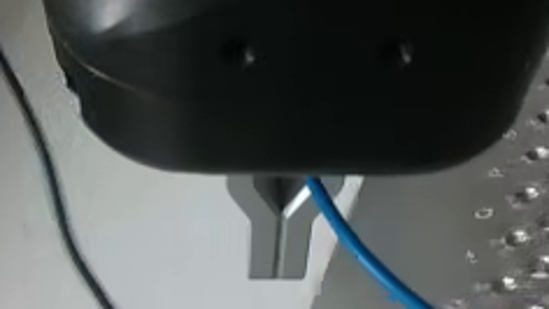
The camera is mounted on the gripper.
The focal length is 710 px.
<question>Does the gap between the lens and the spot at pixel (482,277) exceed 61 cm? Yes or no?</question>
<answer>no</answer>
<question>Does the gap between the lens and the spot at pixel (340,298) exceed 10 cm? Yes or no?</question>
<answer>yes</answer>
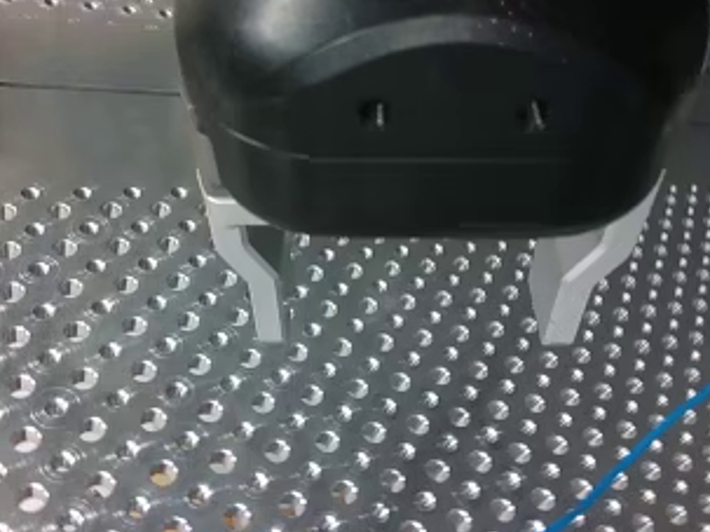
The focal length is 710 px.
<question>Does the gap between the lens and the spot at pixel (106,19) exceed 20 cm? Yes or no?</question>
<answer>yes</answer>
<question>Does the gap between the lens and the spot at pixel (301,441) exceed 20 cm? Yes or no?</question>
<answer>yes</answer>
